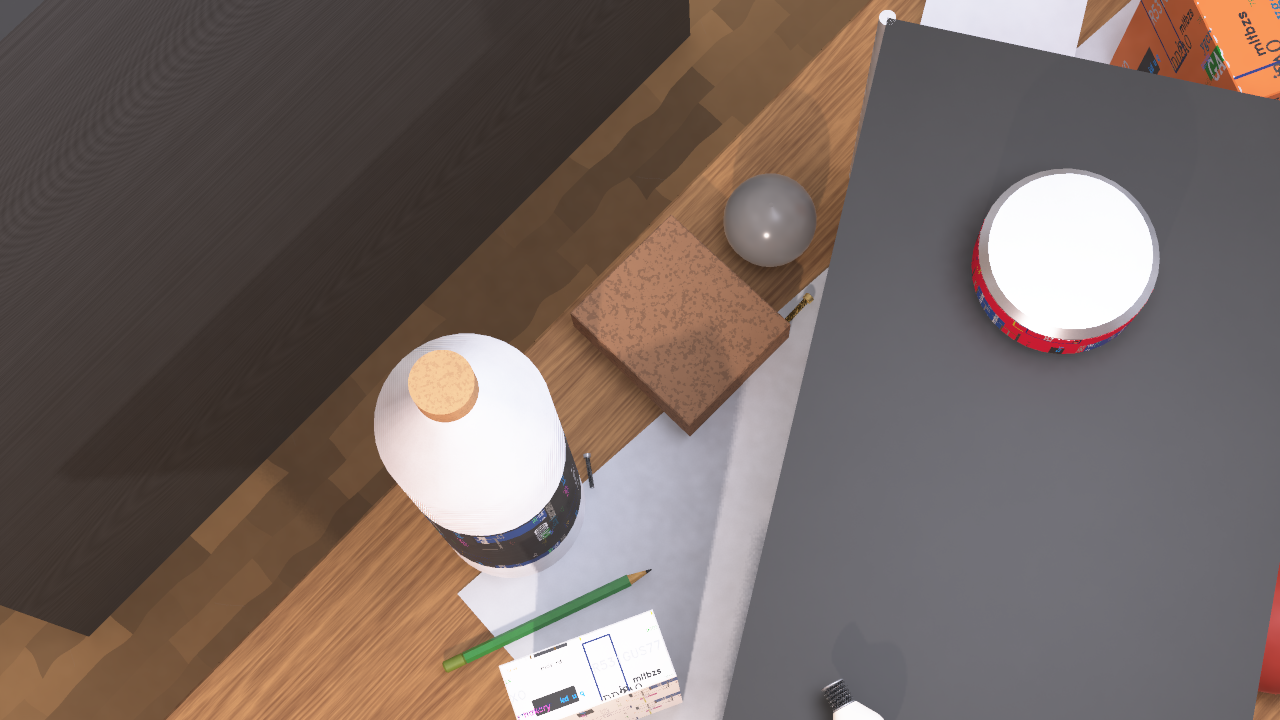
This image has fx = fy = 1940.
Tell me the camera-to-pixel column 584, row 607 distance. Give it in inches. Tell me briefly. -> I'd say 45.2 inches.
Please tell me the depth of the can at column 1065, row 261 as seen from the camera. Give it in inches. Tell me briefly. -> About 35.9 inches from the camera.
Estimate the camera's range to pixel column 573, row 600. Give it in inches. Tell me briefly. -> It's roughly 45.2 inches from the lens.
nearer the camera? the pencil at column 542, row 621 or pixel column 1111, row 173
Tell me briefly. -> Pixel column 1111, row 173 is nearer.
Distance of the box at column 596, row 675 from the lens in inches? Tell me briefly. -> I'd estimate 38.3 inches.
